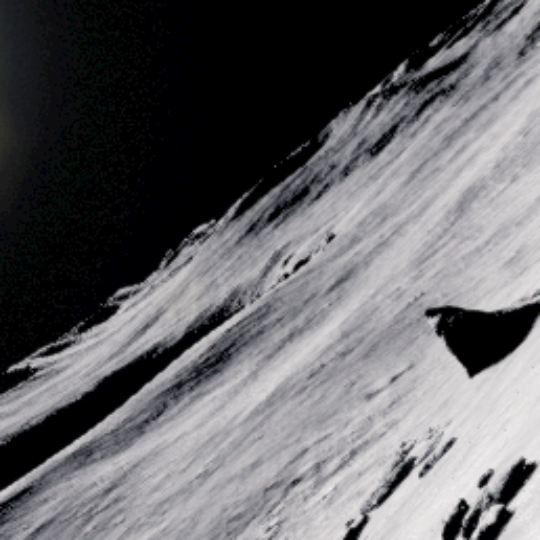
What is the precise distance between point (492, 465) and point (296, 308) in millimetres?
57508

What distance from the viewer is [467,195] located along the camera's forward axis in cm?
5065

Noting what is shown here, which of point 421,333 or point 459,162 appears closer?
point 421,333

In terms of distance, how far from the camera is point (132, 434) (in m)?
60.7

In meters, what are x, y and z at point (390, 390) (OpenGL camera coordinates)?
(4.51, -4.59, -24.58)

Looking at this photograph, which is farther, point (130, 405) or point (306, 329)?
point (130, 405)

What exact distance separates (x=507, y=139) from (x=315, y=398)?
36.3m

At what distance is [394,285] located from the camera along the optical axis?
40.6 metres

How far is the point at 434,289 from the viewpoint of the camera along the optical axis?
106ft

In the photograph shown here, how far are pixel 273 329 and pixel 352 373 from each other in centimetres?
3578

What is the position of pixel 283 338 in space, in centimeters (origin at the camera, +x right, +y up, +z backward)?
(124, -629, -5912)

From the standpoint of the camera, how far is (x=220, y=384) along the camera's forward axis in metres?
58.7

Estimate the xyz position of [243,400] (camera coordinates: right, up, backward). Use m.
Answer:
(-1.68, -8.64, -42.72)

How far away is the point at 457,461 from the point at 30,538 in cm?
4219

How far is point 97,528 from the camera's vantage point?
37.6 m

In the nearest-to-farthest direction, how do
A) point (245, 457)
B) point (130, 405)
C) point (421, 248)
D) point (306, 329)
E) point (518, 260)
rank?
point (518, 260) < point (245, 457) < point (421, 248) < point (306, 329) < point (130, 405)

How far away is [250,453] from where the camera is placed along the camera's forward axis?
2954 centimetres

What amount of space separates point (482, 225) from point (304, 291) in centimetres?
3504

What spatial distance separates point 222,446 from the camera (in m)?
34.1

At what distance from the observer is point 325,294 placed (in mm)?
63915

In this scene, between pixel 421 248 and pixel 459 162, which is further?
pixel 459 162

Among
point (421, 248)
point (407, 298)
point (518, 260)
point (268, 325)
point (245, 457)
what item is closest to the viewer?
point (518, 260)

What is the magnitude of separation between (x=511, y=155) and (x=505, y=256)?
75.4 ft
